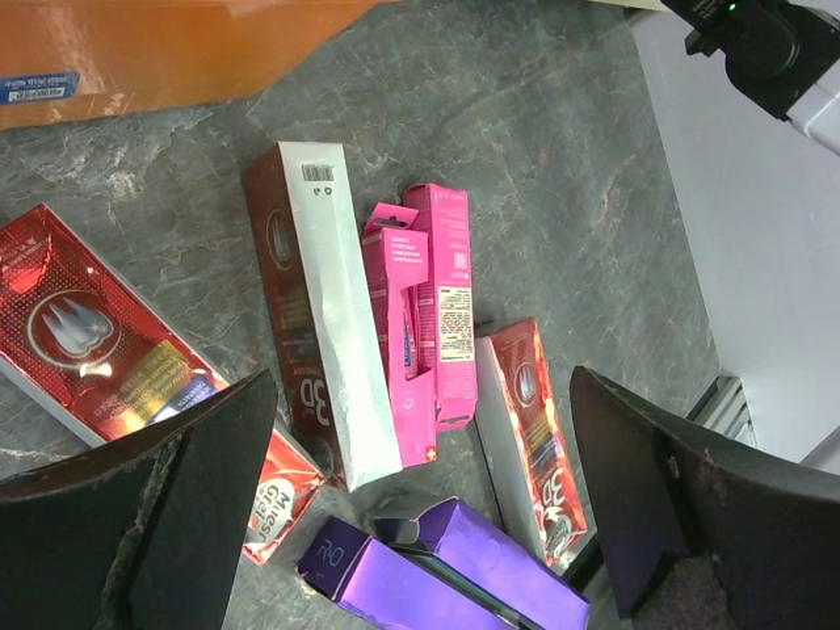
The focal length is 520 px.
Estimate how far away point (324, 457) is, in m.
0.302
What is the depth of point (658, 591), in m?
0.092
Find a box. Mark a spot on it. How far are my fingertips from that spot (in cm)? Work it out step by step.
Where the fingertips would meet: pixel (421, 381), depth ≈ 14.9 cm
Box: pixel (295, 184), depth ≈ 27.4 cm
Forward = object depth − fingertip depth = 27.4 − 14.9 = 12.5 cm
Right of the fingertips ≈ -6.9 cm
Down from the fingertips ≈ -8.9 cm
Total distance = √(forward² + right² + down²) = √(12.5² + (-6.9)² + (-8.9)²) = 16.8 cm
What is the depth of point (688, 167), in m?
0.690
